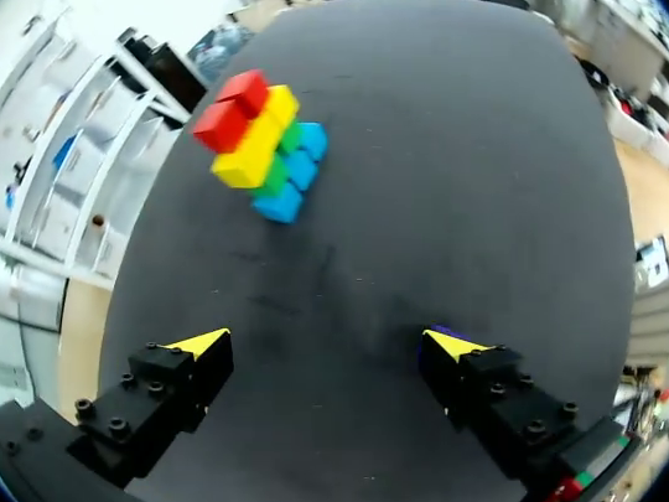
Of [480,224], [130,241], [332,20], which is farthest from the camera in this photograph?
[332,20]

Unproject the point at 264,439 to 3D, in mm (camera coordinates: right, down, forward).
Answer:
(-63, 178, 192)

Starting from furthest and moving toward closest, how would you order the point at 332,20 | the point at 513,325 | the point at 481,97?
1. the point at 332,20
2. the point at 481,97
3. the point at 513,325

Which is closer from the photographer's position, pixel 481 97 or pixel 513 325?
pixel 513 325

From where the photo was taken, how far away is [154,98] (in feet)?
3.75

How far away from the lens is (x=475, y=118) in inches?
8.98

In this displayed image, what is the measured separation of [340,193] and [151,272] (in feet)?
0.90

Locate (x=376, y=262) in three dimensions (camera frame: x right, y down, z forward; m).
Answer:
(0.035, 0.009, 0.216)

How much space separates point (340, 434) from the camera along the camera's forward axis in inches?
7.07

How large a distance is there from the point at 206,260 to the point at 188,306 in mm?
57

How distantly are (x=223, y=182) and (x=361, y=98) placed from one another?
20.1 centimetres

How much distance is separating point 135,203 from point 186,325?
1.53 m

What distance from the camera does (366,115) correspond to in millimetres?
267

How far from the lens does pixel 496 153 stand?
211 millimetres

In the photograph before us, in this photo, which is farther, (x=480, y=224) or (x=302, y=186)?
(x=302, y=186)

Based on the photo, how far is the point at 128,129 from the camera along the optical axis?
3.097 feet

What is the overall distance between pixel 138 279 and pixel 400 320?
0.35 m

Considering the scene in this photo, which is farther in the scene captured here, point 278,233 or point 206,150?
point 206,150

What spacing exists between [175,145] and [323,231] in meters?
0.34

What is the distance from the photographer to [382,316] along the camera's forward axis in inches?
7.94

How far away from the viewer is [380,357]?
19.2 cm

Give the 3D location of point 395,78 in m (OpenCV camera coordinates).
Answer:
(0.081, -0.219, 0.275)

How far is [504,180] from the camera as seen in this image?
0.20 metres
